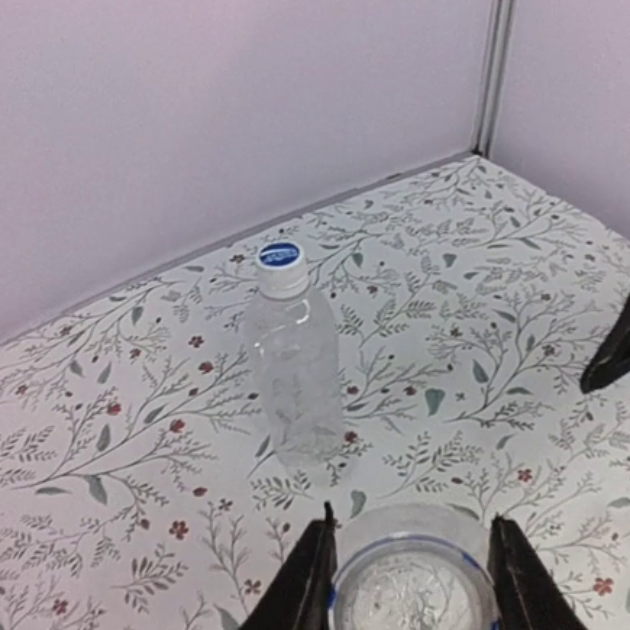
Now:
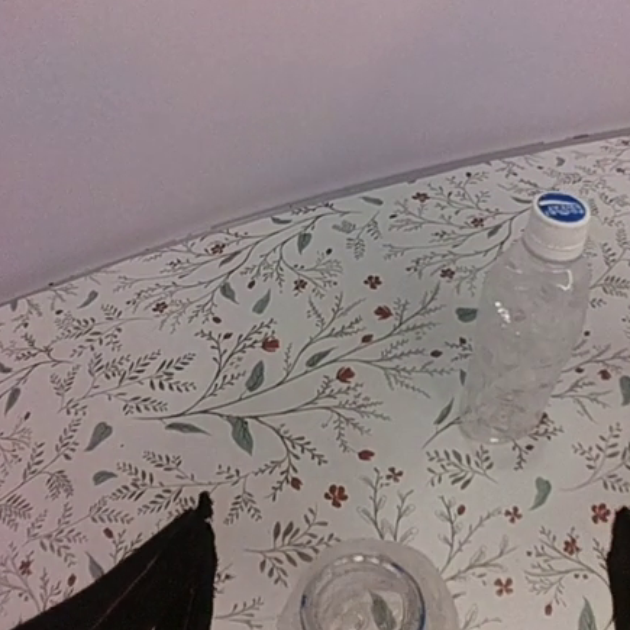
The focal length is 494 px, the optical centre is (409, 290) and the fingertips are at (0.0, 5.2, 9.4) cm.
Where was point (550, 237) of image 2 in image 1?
[271, 280]
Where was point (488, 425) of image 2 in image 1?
[301, 451]
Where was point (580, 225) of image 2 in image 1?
[293, 265]
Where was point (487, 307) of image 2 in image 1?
[251, 347]
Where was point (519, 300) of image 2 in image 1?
[271, 339]
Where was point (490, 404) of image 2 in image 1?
[301, 433]
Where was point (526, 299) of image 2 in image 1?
[275, 336]
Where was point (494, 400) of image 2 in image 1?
[305, 429]
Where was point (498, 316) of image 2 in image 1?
[261, 356]
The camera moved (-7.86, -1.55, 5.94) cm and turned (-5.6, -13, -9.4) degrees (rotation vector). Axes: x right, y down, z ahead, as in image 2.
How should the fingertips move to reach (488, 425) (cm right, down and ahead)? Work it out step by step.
Same point in image 1: (301, 451)
Lens distortion: too large to triangulate
Estimated depth ≈ 34.6 cm
Right of the camera ≈ 5.7 cm
Down from the camera ≈ 9.7 cm
From the fingertips = (right, down, depth) - fingertips = (5.7, 9.7, 34.6) - (0.0, 5.2, 9.4) = (5.7, 4.5, 25.2) cm
Is that point where the fingertips would close? no
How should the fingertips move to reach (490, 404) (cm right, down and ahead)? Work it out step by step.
Same point in image 1: (301, 433)
Lens distortion: too large to triangulate
Estimated depth ≈ 32.4 cm
Right of the camera ≈ 5.4 cm
Down from the camera ≈ 7.7 cm
From the fingertips = (right, down, depth) - fingertips = (5.4, 7.7, 32.4) - (0.0, 5.2, 9.4) = (5.4, 2.5, 23.0) cm
Is that point where the fingertips would close? no
